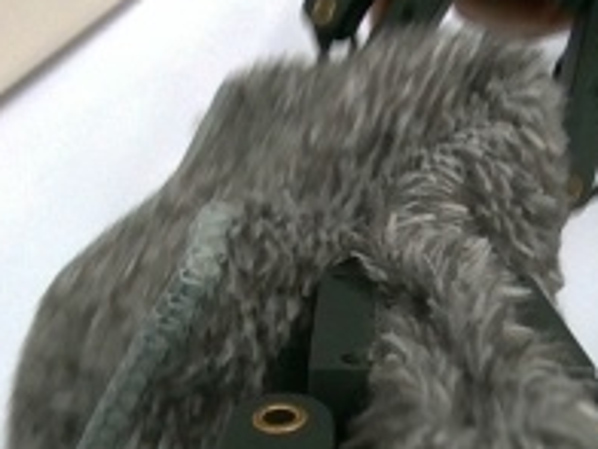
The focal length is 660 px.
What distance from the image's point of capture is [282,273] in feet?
0.317

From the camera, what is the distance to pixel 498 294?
83 mm

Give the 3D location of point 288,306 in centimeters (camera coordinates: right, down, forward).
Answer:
(-0.1, 1.2, 9.6)

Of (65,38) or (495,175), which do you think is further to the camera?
(65,38)

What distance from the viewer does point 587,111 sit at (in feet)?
0.474

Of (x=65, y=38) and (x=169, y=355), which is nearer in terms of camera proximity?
(x=169, y=355)

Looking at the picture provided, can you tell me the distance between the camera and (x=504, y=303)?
81mm

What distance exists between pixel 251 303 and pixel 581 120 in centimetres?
9.2

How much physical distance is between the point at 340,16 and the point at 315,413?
0.365ft

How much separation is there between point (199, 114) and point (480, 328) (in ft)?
0.816

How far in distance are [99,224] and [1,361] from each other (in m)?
0.064

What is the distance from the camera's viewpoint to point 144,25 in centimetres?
34.1

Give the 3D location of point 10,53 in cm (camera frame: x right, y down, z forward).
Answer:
(-11.9, -7.1, 29.3)

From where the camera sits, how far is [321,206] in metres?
0.104

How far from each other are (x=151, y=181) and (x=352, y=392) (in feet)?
0.730

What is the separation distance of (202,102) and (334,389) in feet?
0.824

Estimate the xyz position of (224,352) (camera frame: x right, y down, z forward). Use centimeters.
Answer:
(-1.0, 1.8, 9.5)

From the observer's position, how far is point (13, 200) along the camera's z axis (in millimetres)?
279

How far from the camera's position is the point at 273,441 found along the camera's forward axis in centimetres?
6.7

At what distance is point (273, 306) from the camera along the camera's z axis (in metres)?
0.096
